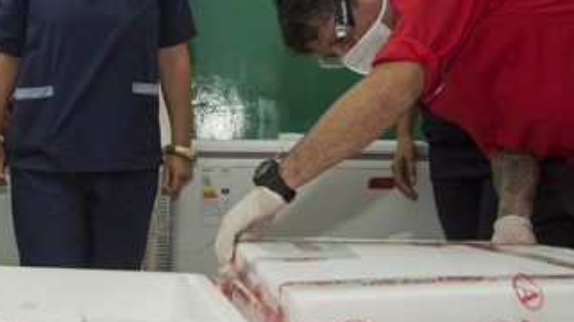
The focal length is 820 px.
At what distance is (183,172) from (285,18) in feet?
1.58

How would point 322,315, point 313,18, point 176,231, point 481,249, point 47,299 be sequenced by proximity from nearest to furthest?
point 322,315, point 47,299, point 481,249, point 313,18, point 176,231

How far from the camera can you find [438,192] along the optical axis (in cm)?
176

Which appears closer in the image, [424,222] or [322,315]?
[322,315]

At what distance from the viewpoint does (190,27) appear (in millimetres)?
1620

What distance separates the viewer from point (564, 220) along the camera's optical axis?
1.40 meters

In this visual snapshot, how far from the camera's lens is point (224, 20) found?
2.44 m

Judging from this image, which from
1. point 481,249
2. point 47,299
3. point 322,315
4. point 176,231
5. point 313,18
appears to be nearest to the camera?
point 322,315

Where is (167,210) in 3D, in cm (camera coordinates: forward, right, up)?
(184, -27, -11)

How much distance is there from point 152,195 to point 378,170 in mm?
630

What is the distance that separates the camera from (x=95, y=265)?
1.48m

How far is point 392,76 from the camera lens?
1054 mm

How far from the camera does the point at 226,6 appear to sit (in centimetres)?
244

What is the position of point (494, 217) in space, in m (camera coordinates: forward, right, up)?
(1.61, 0.39, -0.10)

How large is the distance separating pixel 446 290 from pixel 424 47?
0.47 m

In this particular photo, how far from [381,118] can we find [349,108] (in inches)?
1.7

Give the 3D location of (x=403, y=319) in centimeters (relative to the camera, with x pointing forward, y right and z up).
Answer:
(66, 9, -12)

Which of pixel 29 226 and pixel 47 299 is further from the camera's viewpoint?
pixel 29 226

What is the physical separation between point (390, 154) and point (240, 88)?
0.65 m

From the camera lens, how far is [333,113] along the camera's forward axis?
1039 millimetres

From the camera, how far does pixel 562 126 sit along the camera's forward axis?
49.0 inches

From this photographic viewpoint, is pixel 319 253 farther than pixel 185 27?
No

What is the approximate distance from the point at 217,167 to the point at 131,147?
42cm
